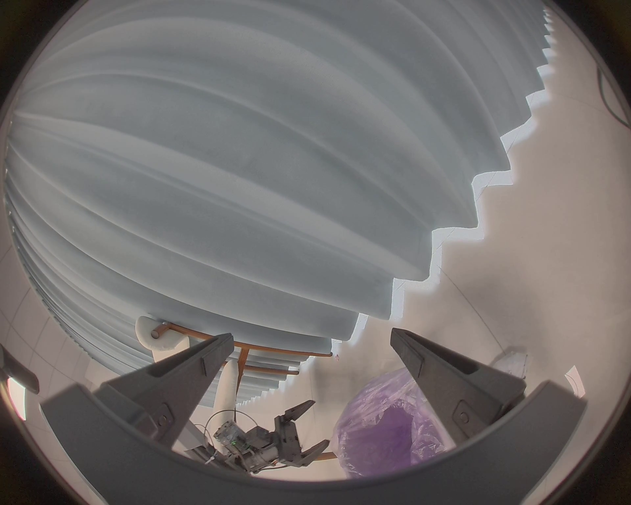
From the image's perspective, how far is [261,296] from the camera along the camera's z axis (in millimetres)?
490

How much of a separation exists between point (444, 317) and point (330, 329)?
382mm

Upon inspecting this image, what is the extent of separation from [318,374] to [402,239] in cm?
74.0

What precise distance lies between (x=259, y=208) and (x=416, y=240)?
0.392 m

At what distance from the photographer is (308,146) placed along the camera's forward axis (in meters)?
0.290

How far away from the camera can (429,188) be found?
304 millimetres

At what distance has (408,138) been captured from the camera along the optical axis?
0.217m

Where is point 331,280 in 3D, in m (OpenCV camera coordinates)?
(0.043, 0.071, 0.429)

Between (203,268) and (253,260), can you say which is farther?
(203,268)

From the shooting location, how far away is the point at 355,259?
46.9cm

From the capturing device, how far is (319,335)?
58.2cm

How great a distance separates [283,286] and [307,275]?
65 mm

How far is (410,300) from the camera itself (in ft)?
1.603

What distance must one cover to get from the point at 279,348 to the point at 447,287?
619 mm

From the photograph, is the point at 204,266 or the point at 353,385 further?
the point at 353,385

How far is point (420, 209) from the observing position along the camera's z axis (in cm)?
39.5

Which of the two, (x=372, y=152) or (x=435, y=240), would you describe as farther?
(x=435, y=240)

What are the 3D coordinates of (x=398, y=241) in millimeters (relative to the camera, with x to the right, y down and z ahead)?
(195, -26, 372)

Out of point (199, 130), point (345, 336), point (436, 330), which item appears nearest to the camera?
point (199, 130)

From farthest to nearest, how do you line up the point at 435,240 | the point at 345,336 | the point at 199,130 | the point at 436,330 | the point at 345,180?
1. the point at 345,336
2. the point at 435,240
3. the point at 436,330
4. the point at 345,180
5. the point at 199,130

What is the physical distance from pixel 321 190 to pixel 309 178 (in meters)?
0.031

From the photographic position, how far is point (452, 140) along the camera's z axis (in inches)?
11.46

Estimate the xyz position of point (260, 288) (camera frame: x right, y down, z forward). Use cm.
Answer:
(-16.3, 10.9, 49.1)
